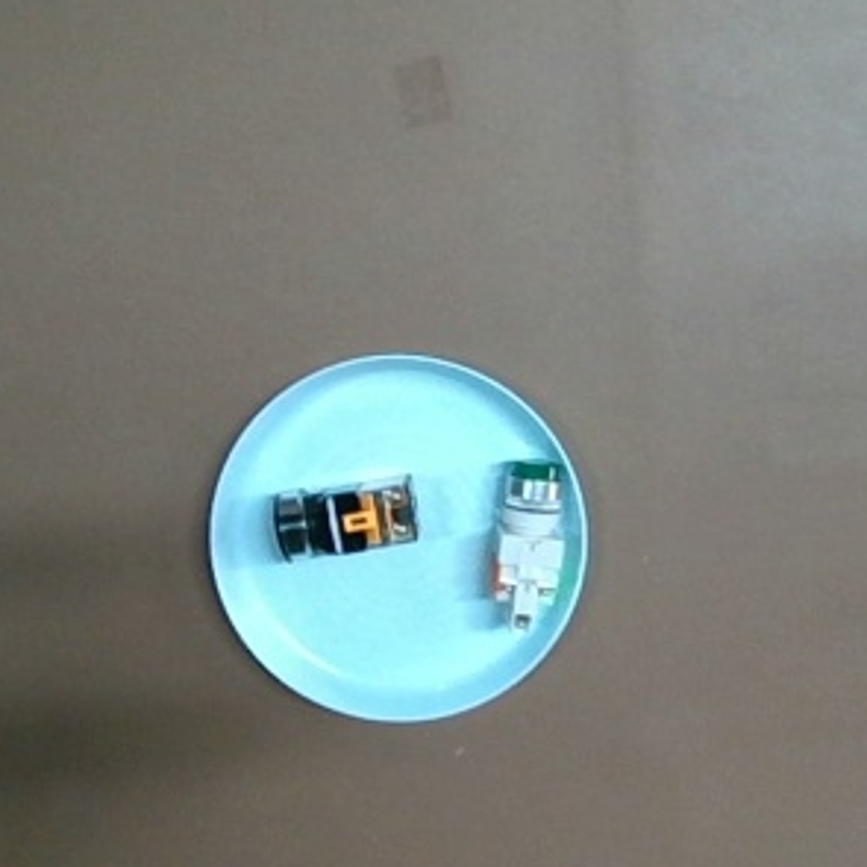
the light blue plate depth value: 58.5 centimeters
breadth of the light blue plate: 18.6 centimeters
